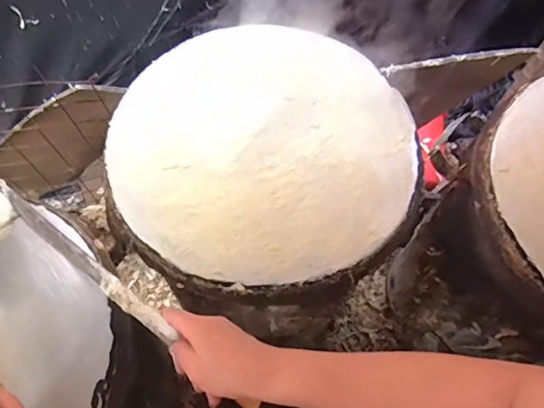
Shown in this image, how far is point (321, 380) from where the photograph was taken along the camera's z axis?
0.409m

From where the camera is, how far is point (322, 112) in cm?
63.7

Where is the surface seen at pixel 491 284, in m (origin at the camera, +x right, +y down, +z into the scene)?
(0.274, 0.101, 0.645)

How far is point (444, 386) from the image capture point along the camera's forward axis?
37.7cm

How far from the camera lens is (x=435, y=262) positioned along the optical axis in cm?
77.2

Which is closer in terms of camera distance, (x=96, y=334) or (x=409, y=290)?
(x=96, y=334)

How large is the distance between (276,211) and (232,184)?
0.203 ft

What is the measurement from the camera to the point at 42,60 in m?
1.258

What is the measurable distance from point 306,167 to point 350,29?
175mm

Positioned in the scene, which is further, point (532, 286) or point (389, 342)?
point (389, 342)

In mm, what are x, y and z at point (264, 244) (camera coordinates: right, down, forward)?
(-10, 45, 553)

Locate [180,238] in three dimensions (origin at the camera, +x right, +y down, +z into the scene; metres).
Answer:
(-0.104, 0.038, 0.558)

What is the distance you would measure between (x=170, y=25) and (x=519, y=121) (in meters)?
0.938

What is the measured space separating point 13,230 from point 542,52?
124.5cm

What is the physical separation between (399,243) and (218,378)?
0.895 feet

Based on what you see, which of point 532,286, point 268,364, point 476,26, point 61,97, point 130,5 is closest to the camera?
point 268,364

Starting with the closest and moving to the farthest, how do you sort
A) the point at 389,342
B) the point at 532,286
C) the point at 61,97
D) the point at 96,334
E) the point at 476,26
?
the point at 96,334, the point at 532,286, the point at 61,97, the point at 389,342, the point at 476,26

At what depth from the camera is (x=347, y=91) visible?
2.149 ft

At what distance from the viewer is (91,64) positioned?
4.286 feet

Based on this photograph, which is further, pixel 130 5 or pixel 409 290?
pixel 130 5

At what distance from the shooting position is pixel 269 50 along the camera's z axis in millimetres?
663

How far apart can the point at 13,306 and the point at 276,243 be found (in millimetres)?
296

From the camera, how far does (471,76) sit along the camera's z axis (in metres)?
1.642
